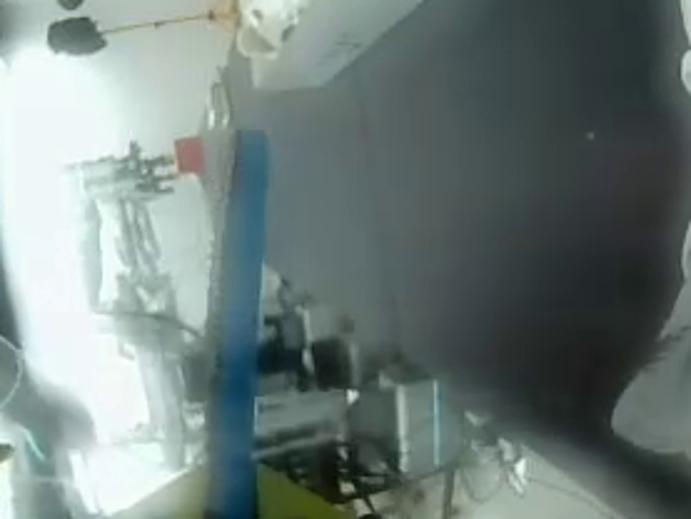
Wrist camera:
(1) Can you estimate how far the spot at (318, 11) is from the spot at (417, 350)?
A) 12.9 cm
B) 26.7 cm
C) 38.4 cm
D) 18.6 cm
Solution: C
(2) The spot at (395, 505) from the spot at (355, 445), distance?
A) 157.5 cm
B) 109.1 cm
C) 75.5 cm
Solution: B
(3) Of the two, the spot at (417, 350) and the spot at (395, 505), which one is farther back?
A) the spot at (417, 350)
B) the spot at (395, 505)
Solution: B
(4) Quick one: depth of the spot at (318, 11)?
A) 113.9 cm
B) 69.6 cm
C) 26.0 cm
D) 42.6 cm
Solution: D
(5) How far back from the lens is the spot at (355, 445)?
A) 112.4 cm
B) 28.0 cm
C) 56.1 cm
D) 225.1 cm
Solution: D
